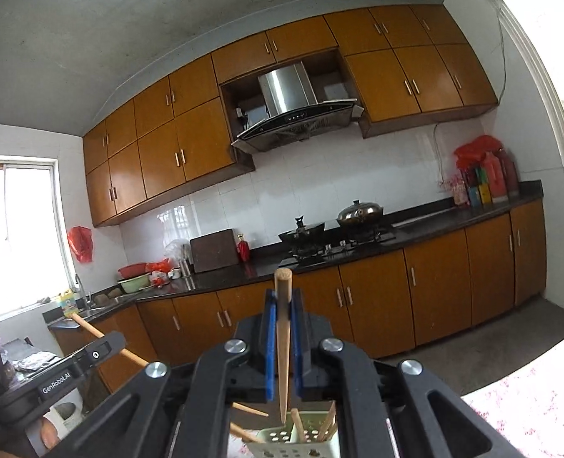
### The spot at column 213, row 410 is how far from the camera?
4.9 centimetres

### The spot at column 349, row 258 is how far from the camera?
133.1 centimetres

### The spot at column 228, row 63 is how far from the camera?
156.0 centimetres

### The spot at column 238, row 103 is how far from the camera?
191.1 centimetres

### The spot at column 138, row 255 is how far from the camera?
231.8 centimetres

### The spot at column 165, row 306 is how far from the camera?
160.5 centimetres

